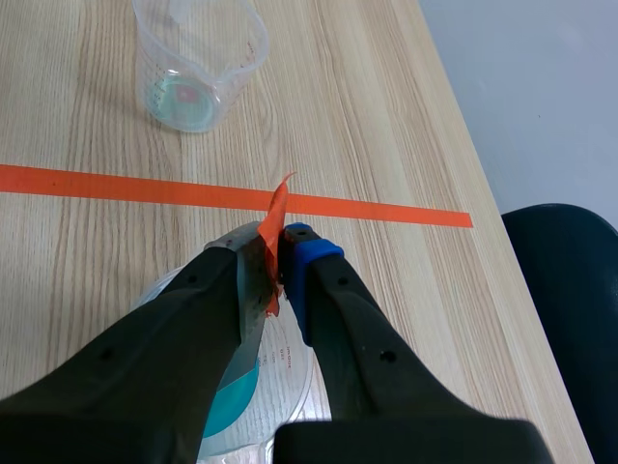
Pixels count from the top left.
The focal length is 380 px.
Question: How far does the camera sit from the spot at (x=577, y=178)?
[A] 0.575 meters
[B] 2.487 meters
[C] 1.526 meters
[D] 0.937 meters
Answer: [D] 0.937 meters

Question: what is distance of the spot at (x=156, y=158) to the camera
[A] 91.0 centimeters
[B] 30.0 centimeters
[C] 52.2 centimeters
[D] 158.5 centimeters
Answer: [B] 30.0 centimeters

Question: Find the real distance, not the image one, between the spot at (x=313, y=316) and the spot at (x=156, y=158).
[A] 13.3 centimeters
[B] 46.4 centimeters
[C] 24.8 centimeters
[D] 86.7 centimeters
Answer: [C] 24.8 centimeters

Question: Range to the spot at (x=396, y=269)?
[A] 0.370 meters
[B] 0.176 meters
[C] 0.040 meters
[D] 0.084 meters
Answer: [A] 0.370 meters

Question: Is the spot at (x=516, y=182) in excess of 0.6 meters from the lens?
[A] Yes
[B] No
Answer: [A] Yes

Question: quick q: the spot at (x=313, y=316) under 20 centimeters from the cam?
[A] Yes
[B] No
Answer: [A] Yes

